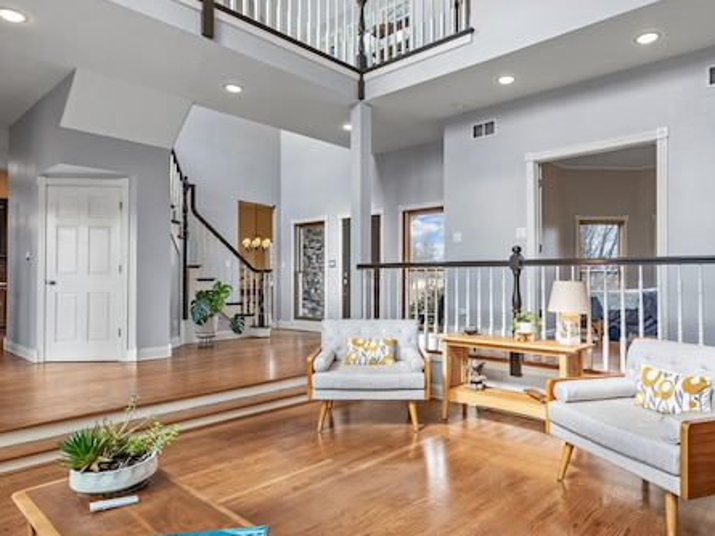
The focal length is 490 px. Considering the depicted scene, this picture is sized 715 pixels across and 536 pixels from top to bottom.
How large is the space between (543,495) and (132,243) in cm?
505

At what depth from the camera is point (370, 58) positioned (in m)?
5.63

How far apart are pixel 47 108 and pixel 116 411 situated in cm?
366

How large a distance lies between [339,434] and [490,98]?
384 centimetres

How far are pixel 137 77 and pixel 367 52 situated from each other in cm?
238

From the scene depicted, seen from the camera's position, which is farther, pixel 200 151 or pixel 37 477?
pixel 200 151

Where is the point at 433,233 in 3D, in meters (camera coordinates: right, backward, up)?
(1.16, -7.35, 0.51)

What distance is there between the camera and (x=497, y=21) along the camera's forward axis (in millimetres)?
4250

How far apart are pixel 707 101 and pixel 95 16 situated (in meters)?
4.93

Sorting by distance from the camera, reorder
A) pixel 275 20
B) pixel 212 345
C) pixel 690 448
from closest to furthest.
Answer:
pixel 690 448 → pixel 275 20 → pixel 212 345

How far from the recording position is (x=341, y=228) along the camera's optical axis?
27.9 feet

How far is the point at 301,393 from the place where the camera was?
461 cm

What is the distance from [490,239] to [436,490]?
3.51m

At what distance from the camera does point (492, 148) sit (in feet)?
18.3

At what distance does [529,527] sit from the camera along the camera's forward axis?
215 cm

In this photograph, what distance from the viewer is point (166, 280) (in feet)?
19.9

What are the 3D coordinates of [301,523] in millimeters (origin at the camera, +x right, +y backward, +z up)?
(-257, -2279, -1203)

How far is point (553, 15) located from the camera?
12.8 ft

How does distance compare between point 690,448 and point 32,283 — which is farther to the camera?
point 32,283

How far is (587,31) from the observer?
12.4 ft

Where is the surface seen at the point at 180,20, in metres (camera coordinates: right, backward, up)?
(-1.34, -3.99, 1.90)

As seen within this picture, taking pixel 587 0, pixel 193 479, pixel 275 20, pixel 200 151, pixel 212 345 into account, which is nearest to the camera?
pixel 193 479

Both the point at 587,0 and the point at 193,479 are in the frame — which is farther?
the point at 587,0
